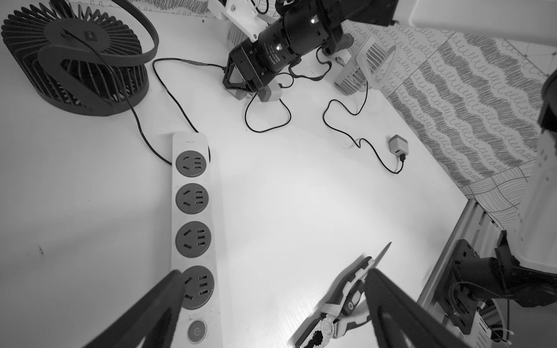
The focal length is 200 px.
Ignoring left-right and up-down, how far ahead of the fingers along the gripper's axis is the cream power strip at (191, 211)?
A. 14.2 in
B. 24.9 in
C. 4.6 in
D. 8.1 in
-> C
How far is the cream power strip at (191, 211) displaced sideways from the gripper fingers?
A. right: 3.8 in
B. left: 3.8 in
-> B
